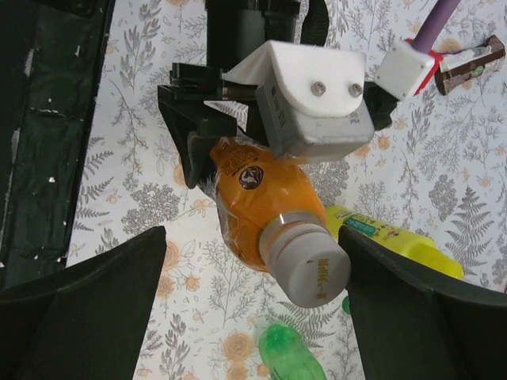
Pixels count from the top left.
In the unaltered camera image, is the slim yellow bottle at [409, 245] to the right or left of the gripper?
right
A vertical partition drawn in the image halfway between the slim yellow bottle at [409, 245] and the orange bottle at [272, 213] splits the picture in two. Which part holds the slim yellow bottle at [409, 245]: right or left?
right
